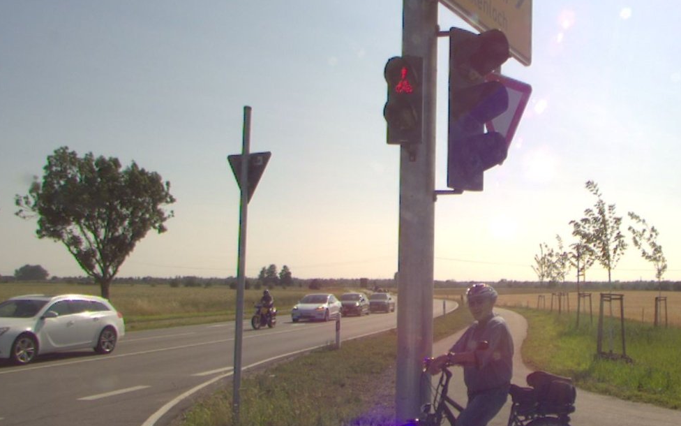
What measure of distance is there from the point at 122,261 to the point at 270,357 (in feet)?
102

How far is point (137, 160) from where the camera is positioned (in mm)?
43855

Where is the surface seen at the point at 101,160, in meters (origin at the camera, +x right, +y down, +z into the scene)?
(-13.53, -2.76, 42.92)

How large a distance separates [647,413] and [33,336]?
1326cm

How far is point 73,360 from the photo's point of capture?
16.5 metres

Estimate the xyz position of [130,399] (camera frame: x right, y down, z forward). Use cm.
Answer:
(-302, 263, 1041)

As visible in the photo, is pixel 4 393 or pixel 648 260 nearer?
pixel 4 393

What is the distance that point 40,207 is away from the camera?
4109cm

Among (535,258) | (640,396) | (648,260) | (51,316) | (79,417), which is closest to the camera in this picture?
(79,417)

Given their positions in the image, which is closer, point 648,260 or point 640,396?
point 640,396

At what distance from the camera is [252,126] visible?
7531mm

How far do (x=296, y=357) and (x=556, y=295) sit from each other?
1692 inches

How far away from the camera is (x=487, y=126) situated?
533cm

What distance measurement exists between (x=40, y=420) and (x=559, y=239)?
4156 cm

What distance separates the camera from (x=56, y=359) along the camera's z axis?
16.9m

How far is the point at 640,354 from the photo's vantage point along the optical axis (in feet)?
63.3

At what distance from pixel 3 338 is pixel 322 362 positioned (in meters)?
6.78

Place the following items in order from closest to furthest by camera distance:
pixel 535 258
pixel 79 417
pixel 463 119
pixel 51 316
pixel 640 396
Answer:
1. pixel 463 119
2. pixel 79 417
3. pixel 640 396
4. pixel 51 316
5. pixel 535 258

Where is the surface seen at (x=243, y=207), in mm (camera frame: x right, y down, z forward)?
(-971, -44, 7343)

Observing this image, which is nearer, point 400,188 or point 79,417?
point 400,188

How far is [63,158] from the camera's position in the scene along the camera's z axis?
1607 inches

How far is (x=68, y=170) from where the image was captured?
41094mm

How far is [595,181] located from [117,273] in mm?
34219
